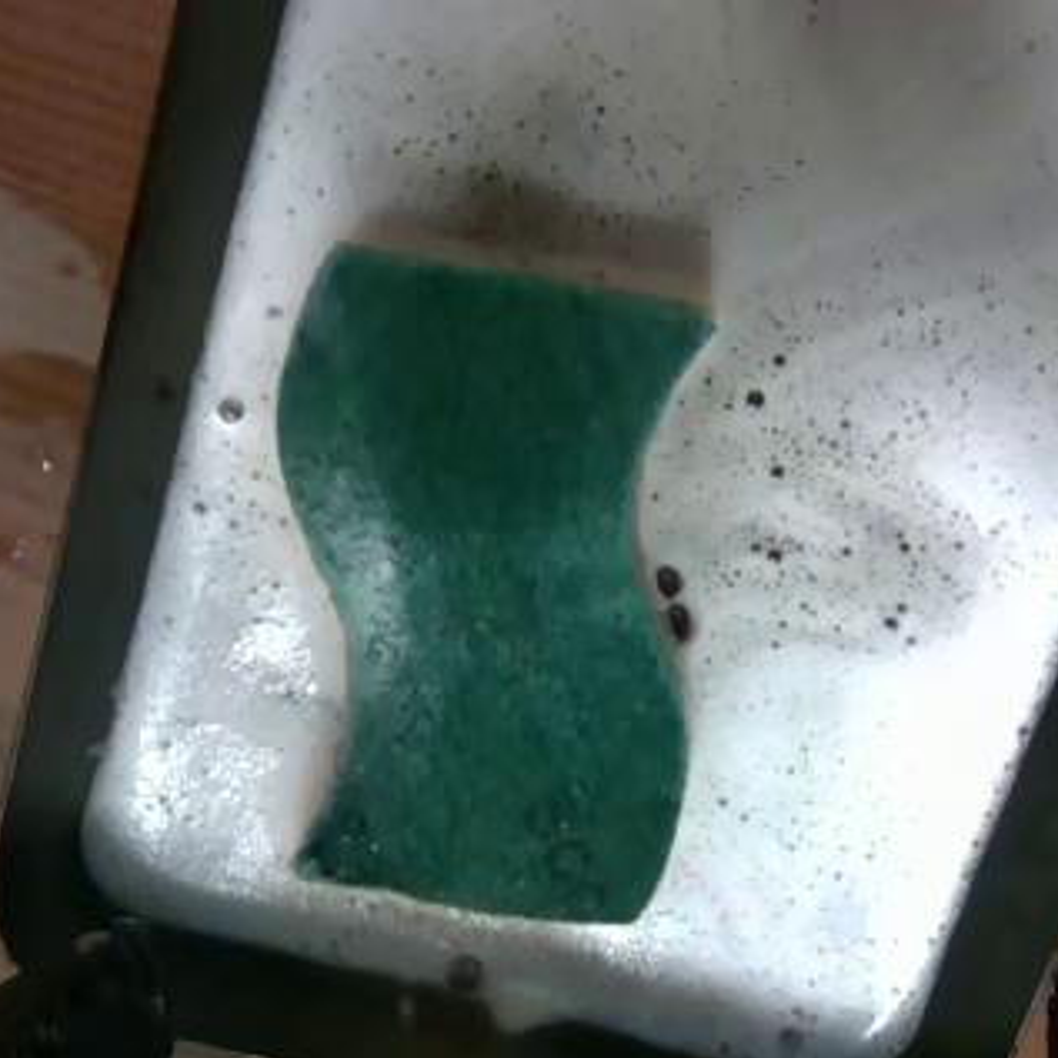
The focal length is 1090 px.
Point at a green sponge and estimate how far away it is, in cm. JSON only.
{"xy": [475, 388], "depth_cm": 18.1}
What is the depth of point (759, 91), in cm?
19.5
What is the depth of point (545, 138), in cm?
19.5
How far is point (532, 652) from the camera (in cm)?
19.2
